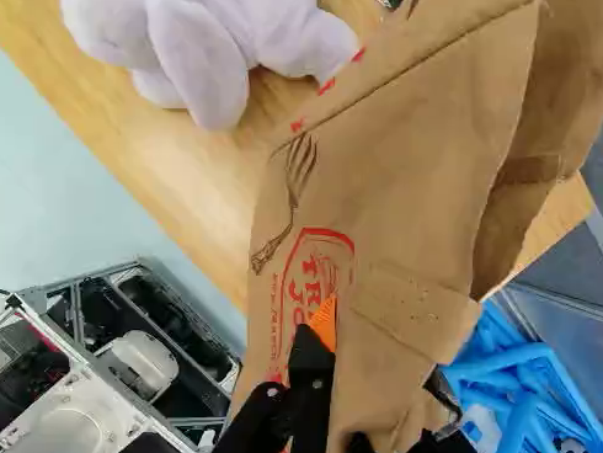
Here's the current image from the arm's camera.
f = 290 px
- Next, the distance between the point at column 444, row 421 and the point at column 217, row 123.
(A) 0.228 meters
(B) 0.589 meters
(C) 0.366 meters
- C
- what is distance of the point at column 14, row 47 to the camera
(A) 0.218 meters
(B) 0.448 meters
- B
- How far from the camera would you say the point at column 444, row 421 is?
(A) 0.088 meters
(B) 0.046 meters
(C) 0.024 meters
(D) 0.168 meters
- A
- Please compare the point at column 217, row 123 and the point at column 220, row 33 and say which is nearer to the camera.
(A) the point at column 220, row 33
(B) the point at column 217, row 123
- A
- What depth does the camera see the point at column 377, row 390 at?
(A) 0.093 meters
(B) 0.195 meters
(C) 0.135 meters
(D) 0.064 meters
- A
